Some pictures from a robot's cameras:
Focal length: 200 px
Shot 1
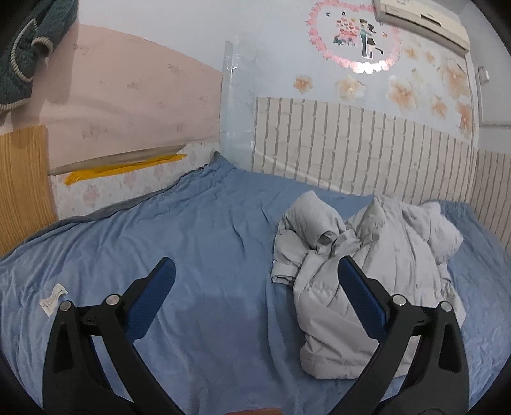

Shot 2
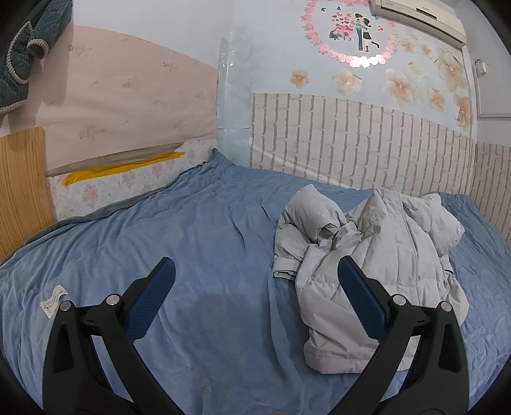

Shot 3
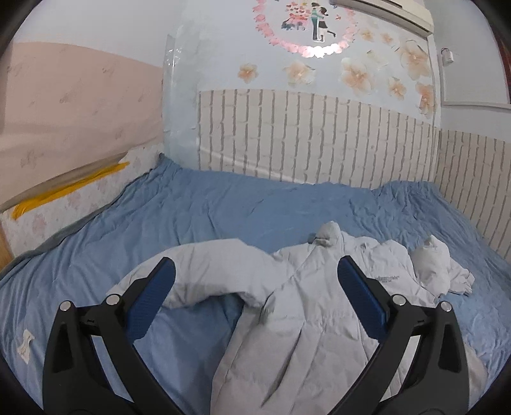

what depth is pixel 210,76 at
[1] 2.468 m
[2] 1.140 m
2
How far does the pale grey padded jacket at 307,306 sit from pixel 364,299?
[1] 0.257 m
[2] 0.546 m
1
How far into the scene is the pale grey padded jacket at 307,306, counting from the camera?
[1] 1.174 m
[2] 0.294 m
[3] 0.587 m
2
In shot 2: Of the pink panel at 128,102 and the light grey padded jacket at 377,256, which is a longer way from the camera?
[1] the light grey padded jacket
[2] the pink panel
2
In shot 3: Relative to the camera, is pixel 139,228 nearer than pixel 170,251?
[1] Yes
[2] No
2
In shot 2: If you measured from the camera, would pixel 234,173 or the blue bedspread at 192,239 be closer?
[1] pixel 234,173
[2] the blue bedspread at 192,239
2
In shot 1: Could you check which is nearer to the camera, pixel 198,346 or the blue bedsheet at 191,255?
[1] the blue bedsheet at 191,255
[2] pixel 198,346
2
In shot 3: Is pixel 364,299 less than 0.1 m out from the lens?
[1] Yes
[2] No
1
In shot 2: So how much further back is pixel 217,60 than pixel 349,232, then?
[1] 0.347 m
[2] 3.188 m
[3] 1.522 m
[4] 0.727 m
4
